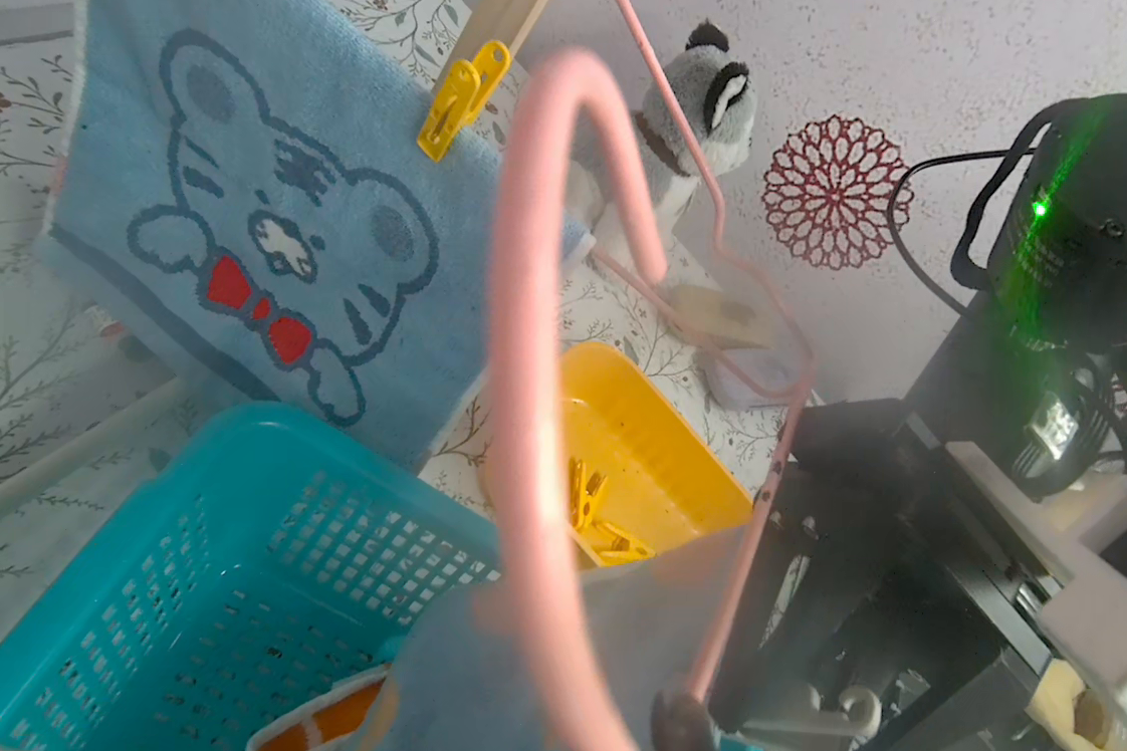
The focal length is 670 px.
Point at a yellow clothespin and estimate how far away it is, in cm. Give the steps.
Pixel: (474, 75)
Edge pixels: (424, 150), (497, 41)
Size in the image = sqrt((497 - 424)^2 + (150 - 41)^2) = 131 px
True size ≈ 5.5 cm
Depth = focal length * true size / size in the image = 670 * 5.5 / 131 = 28.1 cm
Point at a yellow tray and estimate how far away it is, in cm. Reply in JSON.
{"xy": [675, 498], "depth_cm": 59.7}
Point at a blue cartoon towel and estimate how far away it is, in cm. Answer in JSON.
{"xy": [259, 222], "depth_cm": 35.4}
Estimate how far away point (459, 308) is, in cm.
34.1
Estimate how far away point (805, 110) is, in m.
0.750
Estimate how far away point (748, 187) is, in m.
0.817
